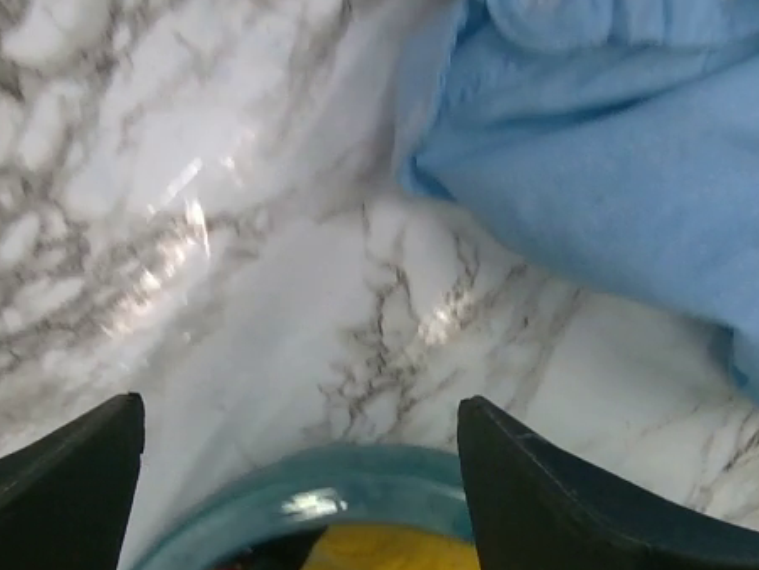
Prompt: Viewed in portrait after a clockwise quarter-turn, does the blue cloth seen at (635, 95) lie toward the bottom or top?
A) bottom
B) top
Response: A)

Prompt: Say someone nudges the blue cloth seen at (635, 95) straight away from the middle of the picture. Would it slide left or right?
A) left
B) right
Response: B)

